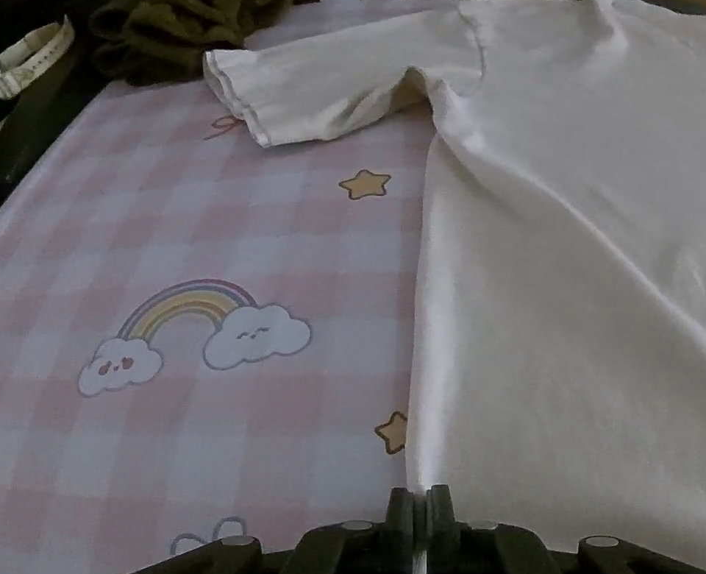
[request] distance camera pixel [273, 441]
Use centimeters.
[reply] 18.1 centimeters from the camera.
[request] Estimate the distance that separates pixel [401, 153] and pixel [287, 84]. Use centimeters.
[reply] I'd say 13.0 centimeters.
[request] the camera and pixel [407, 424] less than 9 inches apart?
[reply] yes
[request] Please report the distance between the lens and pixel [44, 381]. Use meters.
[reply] I'd say 0.214 meters.
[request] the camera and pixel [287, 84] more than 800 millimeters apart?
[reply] no
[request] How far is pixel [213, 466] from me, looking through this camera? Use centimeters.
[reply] It's about 17.6 centimeters away.
